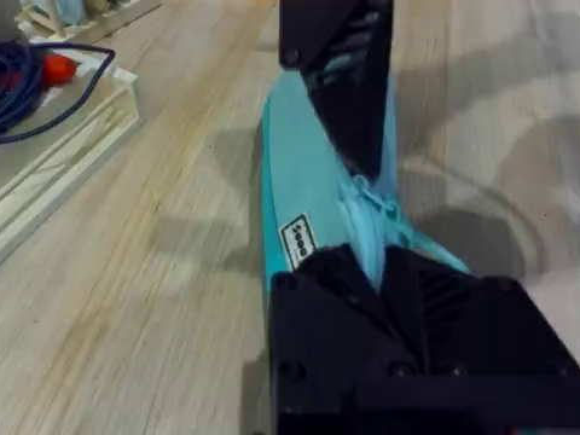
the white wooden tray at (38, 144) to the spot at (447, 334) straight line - 27.3cm
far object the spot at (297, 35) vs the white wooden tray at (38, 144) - the white wooden tray at (38, 144)
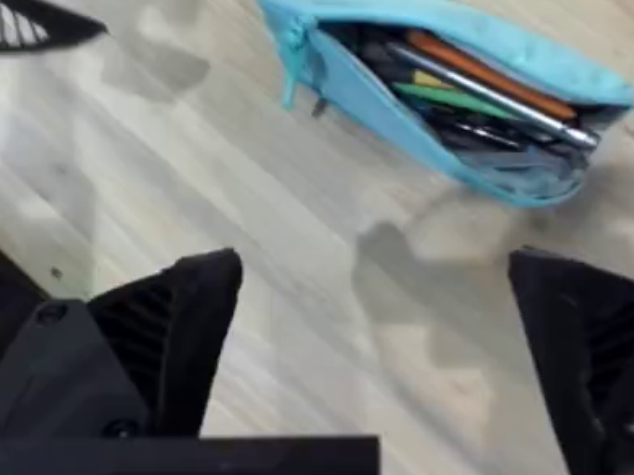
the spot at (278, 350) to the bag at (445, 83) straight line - 23.1cm
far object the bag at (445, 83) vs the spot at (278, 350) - the spot at (278, 350)
